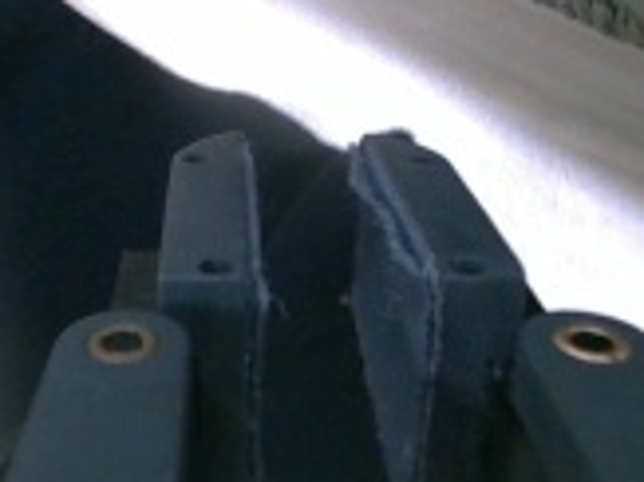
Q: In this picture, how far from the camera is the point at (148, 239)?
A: 15.8 cm
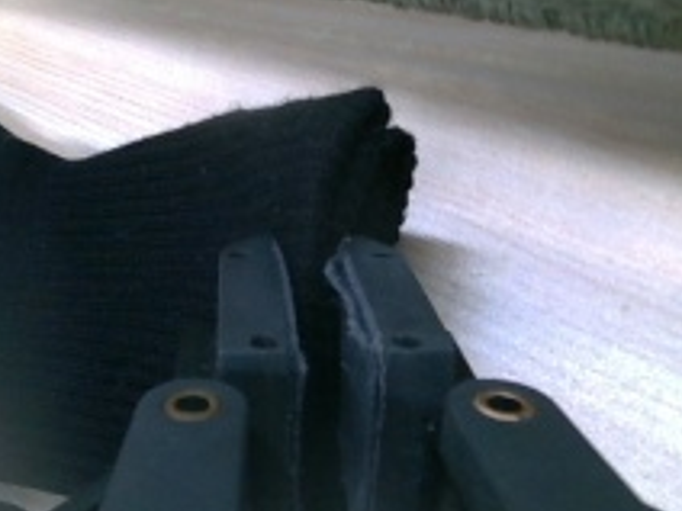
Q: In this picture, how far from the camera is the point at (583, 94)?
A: 14.4 cm
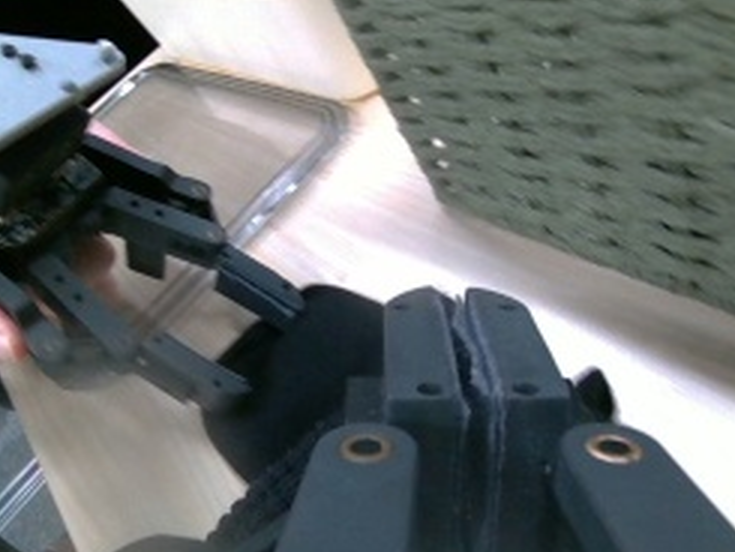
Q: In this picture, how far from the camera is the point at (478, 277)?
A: 24.4 cm
